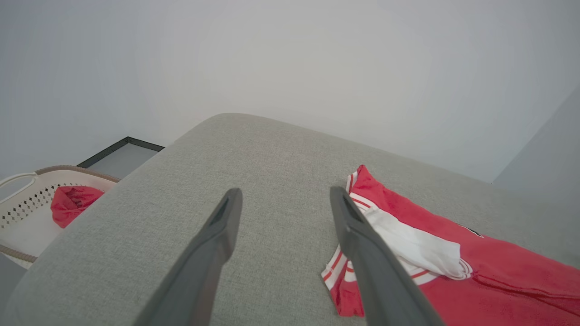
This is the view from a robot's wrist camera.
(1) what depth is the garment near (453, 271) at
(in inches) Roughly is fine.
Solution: 9 inches
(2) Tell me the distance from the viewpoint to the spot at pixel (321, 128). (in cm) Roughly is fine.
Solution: 75 centimetres
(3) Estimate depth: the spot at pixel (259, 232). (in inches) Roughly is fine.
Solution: 11 inches
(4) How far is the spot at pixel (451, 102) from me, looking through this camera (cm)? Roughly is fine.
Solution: 63 centimetres
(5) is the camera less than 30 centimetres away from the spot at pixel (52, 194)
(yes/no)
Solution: no
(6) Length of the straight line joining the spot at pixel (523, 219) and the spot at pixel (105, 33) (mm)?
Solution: 1208 millimetres
